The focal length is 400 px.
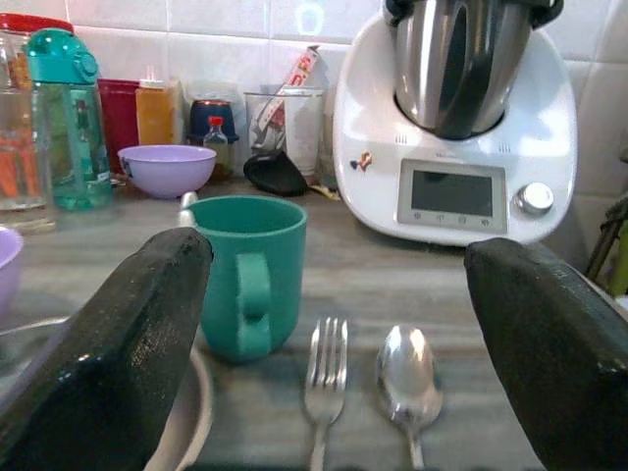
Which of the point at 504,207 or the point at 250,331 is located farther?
the point at 504,207

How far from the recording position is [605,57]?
66.4cm

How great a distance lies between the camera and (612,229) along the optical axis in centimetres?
67.1

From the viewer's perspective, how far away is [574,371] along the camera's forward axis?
0.06 meters

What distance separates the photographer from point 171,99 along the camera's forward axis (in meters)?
0.65

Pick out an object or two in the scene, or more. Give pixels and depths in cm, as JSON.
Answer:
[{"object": "polished metal spoon", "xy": [409, 378], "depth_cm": 22.6}]

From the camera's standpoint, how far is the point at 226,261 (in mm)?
219

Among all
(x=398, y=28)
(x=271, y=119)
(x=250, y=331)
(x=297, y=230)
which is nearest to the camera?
(x=250, y=331)

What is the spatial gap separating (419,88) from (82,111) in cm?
41.5

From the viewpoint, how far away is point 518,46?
0.45 meters

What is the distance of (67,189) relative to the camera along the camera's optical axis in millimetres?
484

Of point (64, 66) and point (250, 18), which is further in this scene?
point (250, 18)

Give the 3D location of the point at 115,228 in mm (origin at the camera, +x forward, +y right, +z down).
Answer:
(458, -226, -3)

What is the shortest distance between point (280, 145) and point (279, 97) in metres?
0.08

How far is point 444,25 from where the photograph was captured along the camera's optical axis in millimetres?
451

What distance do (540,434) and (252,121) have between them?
0.66 m

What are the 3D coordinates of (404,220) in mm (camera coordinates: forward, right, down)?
(446, 106, -11)

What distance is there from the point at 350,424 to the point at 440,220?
0.941 feet
